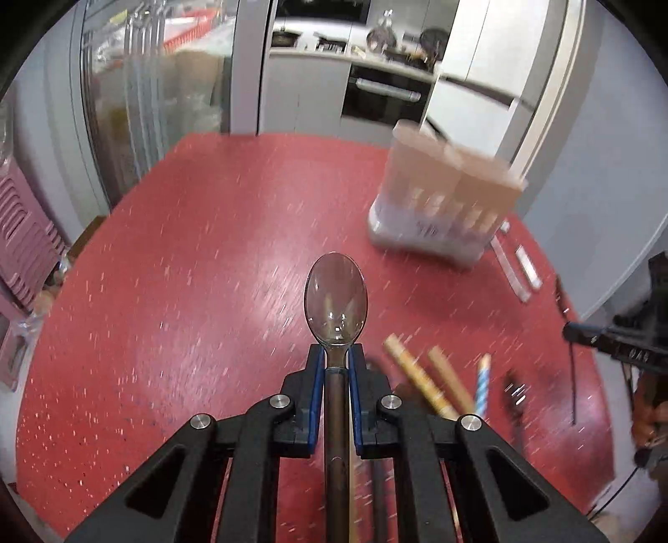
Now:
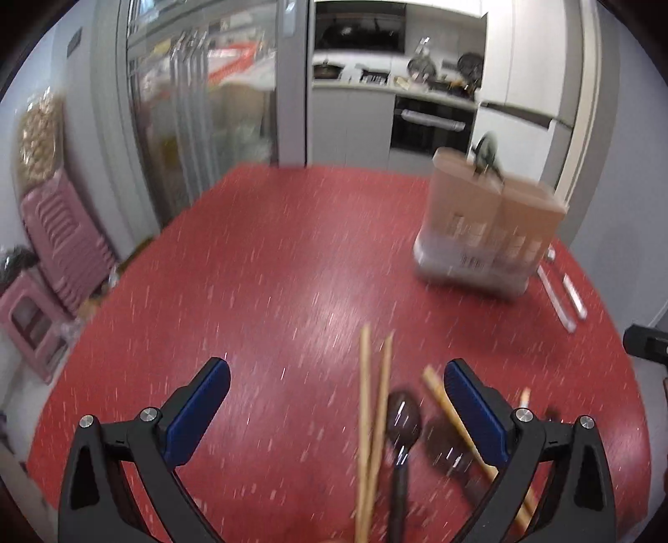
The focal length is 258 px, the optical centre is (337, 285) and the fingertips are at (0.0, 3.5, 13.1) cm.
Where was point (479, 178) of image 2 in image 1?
[439, 154]
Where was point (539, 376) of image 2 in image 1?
[497, 343]
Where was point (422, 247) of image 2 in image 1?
[378, 216]
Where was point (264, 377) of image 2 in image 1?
[230, 354]
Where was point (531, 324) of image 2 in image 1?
[487, 292]
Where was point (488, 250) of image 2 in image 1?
[444, 221]
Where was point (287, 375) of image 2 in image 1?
[253, 351]
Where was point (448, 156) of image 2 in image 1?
[408, 129]
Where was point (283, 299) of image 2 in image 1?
[241, 272]
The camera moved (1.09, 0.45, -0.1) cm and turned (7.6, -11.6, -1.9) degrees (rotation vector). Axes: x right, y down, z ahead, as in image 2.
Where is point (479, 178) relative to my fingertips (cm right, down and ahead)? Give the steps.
Same point in image 1: (439, 154)
Lens distortion: too large to triangulate
Depth ≈ 24.1 cm
Right of the camera ≈ 16.0 cm
Down from the camera ≈ -12.0 cm
Offset = (right, down, depth) - fingertips = (16.0, -12.0, 24.1) - (0.0, 3.5, 13.1) = (16.0, -15.5, 11.0) cm
If I closed now, would that point be between the fingertips? no
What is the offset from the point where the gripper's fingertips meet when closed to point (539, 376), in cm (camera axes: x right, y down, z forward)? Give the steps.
Same point in image 1: (497, 343)
Lens distortion: too large to triangulate
Depth ≈ 19.1 cm
Right of the camera ≈ 20.7 cm
Down from the camera ≈ 9.3 cm
Offset = (right, down, depth) - fingertips = (20.7, 9.3, 19.1) - (0.0, 3.5, 13.1) = (20.7, 5.8, 6.0) cm
If I closed now, would that point be between the fingertips? no
